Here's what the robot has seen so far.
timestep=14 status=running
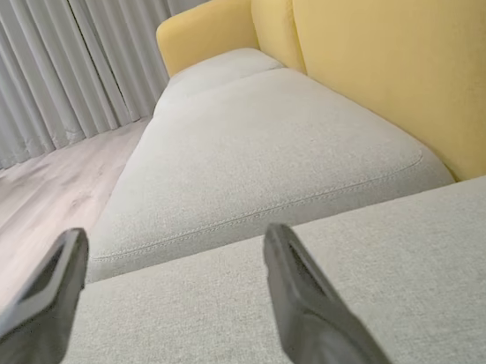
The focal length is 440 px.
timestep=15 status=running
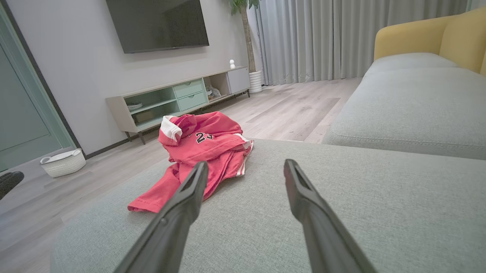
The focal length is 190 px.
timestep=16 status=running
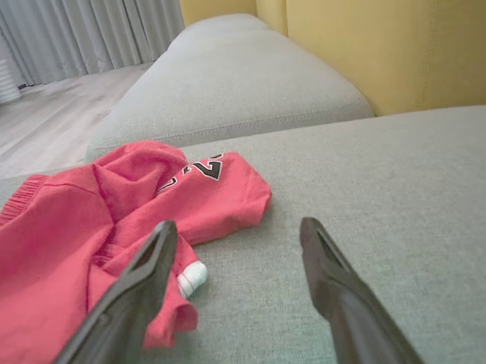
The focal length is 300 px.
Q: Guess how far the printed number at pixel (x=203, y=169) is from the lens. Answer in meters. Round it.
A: Approx. 0.23 m
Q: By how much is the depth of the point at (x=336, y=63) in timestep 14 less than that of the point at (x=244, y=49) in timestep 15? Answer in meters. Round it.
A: 2.25 m
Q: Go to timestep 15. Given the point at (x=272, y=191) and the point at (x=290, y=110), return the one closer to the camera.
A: The point at (x=272, y=191)
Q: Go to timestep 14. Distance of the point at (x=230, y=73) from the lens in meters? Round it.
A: Approx. 1.83 m
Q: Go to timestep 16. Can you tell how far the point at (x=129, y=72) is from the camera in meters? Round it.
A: Approx. 3.13 m
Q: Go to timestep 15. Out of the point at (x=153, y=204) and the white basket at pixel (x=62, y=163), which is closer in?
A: The point at (x=153, y=204)
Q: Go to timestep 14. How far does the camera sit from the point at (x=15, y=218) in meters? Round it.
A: Approx. 2.19 m
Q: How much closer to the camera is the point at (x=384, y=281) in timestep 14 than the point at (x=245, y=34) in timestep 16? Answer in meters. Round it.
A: 0.96 m
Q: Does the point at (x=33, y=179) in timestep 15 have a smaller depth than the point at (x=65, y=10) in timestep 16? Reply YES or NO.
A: YES
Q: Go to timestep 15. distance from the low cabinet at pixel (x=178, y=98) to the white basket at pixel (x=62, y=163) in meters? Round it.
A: Approx. 1.23 m
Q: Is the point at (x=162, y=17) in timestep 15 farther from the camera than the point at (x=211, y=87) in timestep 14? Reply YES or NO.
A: YES
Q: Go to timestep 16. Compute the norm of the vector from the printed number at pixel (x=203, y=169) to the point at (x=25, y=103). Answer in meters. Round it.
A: Approx. 3.25 m
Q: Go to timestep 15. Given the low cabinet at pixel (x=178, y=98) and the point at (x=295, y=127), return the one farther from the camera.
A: The low cabinet at pixel (x=178, y=98)
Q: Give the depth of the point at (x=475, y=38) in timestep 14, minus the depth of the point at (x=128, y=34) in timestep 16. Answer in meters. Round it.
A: -2.78 m
